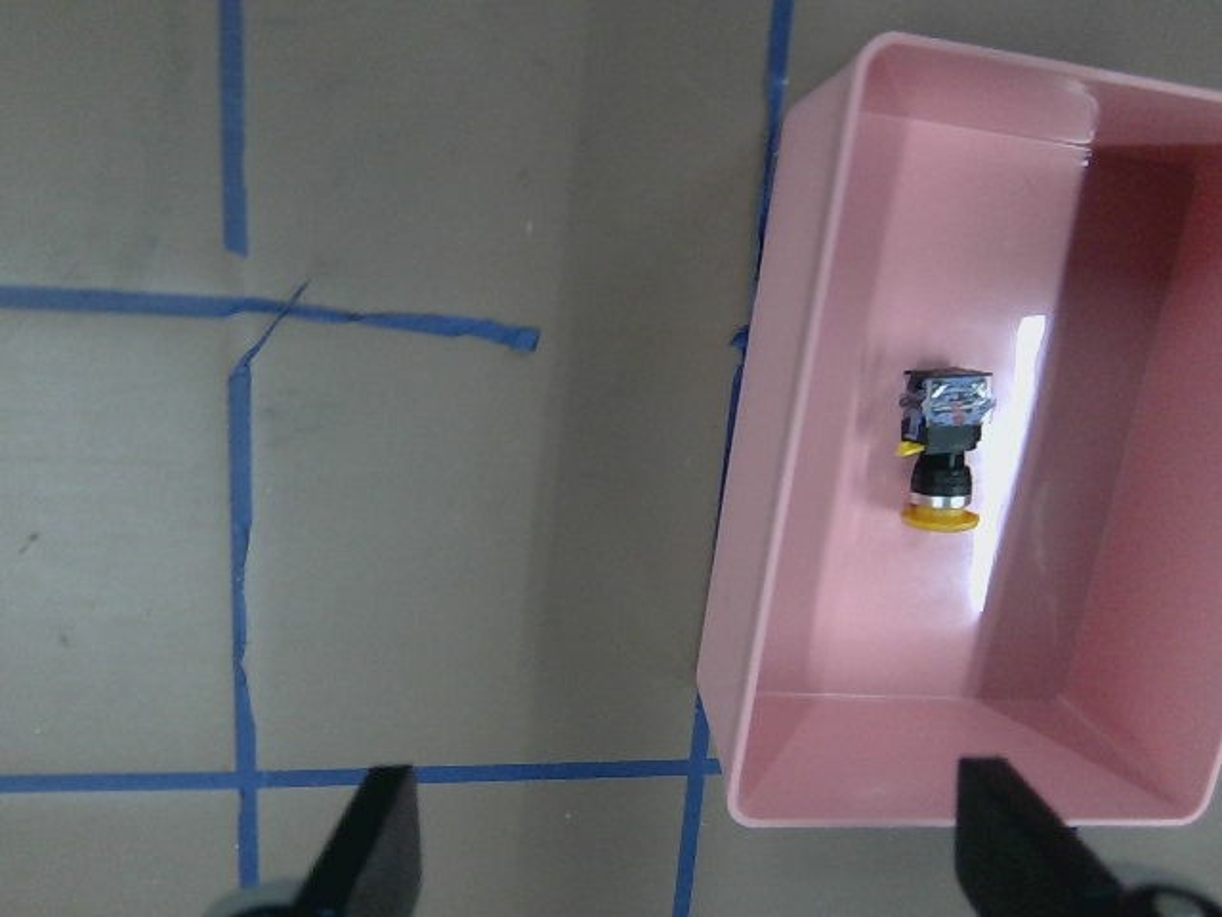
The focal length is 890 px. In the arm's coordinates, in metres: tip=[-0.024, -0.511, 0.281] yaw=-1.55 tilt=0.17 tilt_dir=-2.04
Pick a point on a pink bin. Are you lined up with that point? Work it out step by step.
Pink bin: pixel (1007, 214)
Where the gripper would land: (553, 470)
Error right in the image: about 0.224 m
Error up in the image: about 0.117 m
Image right, in the arm's axes = (cos(yaw), sin(yaw)) = (cos(-1.55), sin(-1.55)) = (0.021, -1.000)
Image up, in the arm's axes = (-sin(yaw), cos(yaw)) = (1.000, 0.021)
Move = error right * image right + error up * image up = 0.224 * (0.021, -1.000) + 0.117 * (1.000, 0.021) = (0.122, -0.222) m
Goal = tip + move = (-0.024, -0.511) + (0.122, -0.222) = (0.098, -0.733) m
Length of the move = sqrt(0.122^2 + (-0.222)^2) = 0.253 m
Lined up (within 0.02 m)? 0.253 >= 0.02, so no
